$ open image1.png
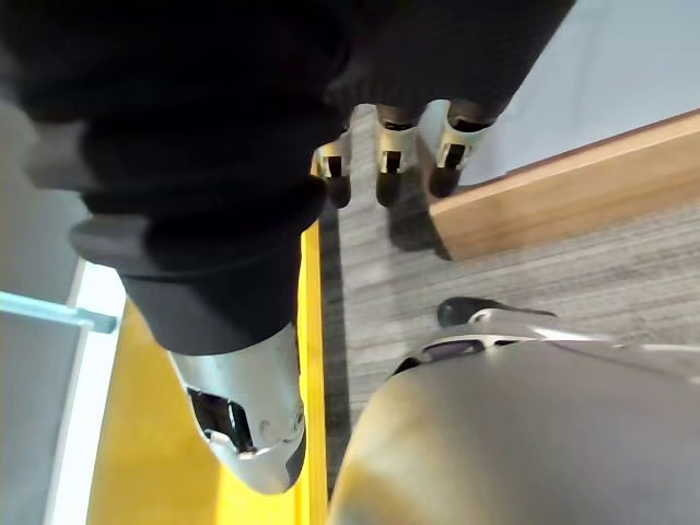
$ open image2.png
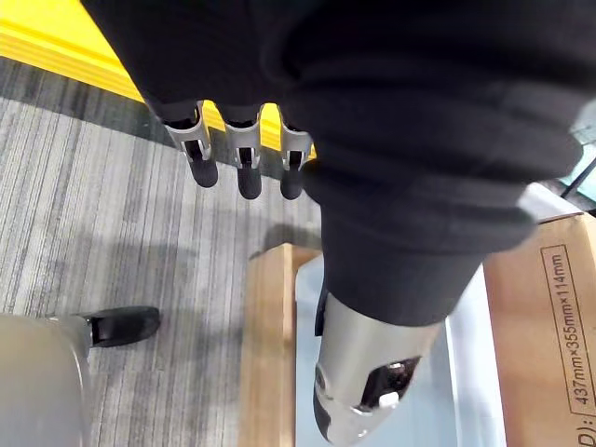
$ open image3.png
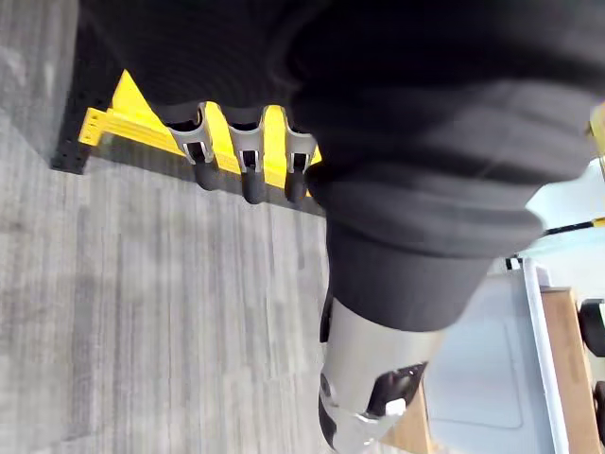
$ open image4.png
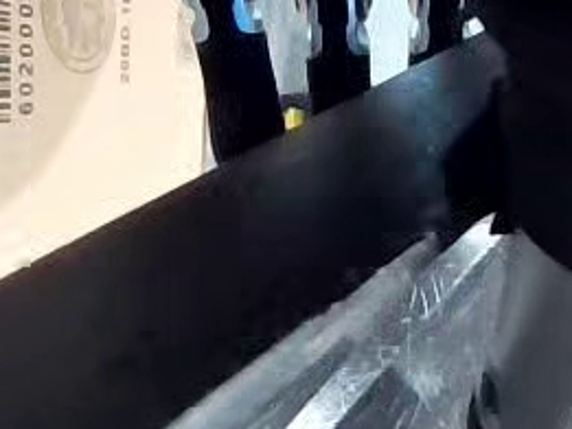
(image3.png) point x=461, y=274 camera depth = 7.0 centimetres
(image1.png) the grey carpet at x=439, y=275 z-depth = 59.8 centimetres
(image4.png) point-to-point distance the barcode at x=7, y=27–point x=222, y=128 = 19.4 centimetres
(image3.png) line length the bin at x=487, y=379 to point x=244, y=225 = 76.1 centimetres
